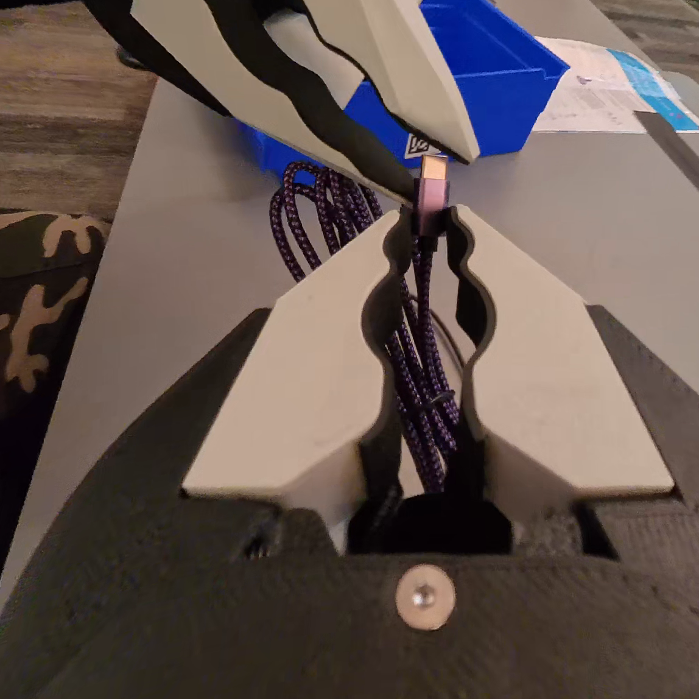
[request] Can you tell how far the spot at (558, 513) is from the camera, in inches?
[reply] roughly 2.5 inches
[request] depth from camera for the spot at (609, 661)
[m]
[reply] roughly 0.048 metres
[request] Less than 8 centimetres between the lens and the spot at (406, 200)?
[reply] no
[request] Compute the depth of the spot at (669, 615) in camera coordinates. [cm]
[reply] roughly 4.9 centimetres
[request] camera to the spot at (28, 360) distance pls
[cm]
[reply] roughly 36.8 centimetres
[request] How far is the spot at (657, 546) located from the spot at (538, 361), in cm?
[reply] roughly 3.1 centimetres
